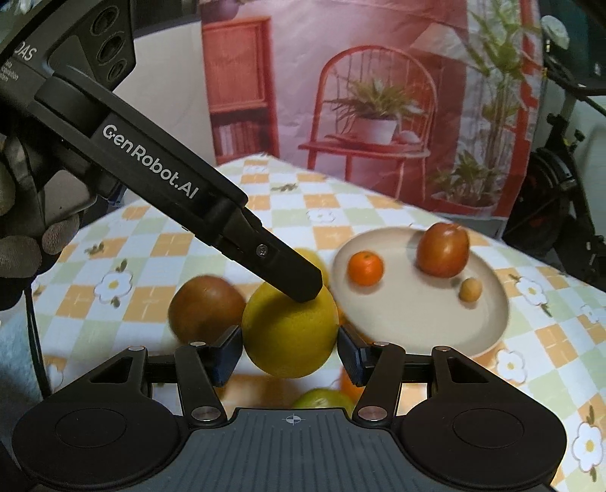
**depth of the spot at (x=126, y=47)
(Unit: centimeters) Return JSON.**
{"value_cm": 10.5}

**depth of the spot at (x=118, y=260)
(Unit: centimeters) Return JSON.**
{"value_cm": 33.8}

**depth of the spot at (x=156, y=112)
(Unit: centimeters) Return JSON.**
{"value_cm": 99.4}

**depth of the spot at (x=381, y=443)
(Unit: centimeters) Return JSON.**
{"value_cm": 4.6}

